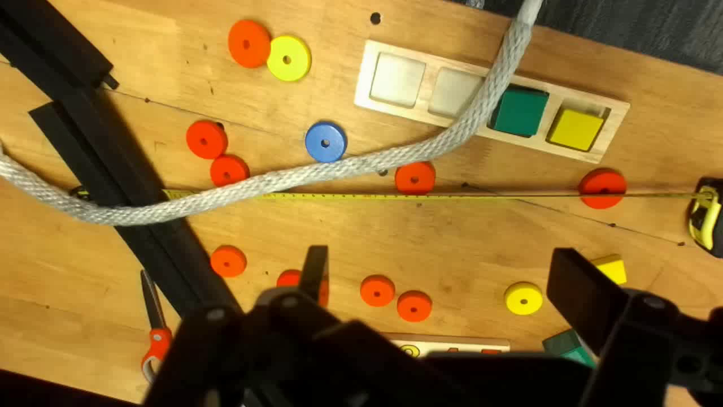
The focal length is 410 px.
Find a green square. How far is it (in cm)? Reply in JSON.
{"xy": [519, 111], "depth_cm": 32.6}
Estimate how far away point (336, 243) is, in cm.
43.2
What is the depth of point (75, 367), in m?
0.57
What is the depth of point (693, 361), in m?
0.11
